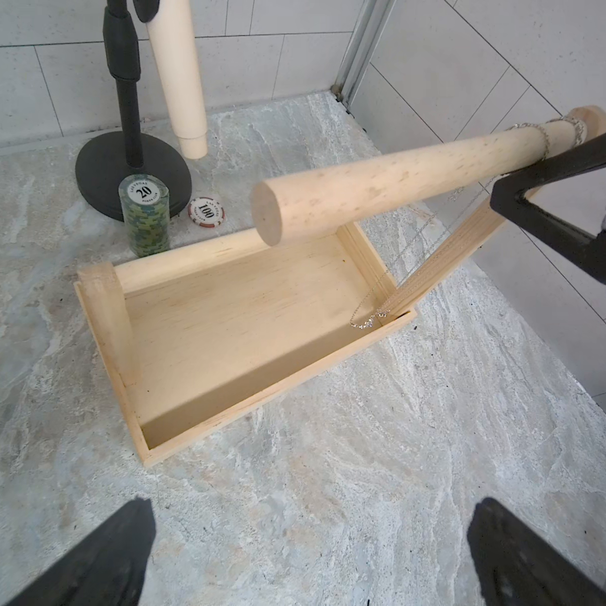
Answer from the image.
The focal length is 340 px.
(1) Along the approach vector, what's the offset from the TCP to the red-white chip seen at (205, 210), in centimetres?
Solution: 32.5
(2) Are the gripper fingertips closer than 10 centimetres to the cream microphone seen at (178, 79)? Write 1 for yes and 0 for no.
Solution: 0
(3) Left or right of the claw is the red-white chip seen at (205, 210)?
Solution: left
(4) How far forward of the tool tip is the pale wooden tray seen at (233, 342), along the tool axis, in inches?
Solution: 8.7
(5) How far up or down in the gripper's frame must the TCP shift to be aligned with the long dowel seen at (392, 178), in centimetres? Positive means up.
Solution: 7.4
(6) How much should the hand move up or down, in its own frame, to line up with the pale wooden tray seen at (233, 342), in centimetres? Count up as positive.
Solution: -8.0
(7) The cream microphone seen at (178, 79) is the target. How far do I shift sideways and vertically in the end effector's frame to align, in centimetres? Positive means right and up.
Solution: (-10.0, 12.3)
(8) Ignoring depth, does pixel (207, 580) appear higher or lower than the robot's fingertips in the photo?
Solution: lower
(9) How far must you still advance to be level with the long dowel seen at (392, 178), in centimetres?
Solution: 7.5
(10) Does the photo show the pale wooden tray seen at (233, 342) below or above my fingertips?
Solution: above
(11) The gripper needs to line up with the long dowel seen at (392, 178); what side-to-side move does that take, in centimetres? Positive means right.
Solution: 3.1
